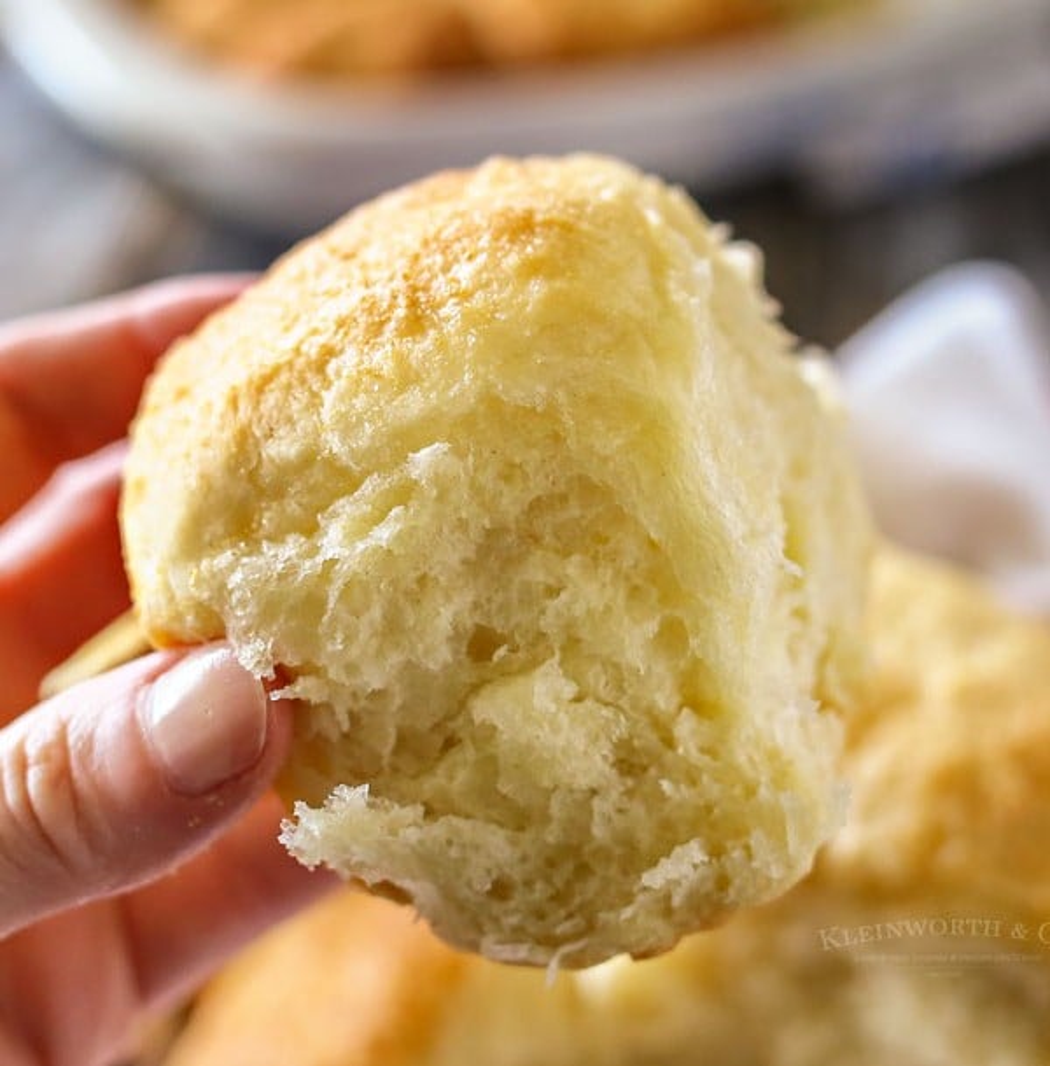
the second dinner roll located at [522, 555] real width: 68 mm
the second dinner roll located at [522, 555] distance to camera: 177 mm
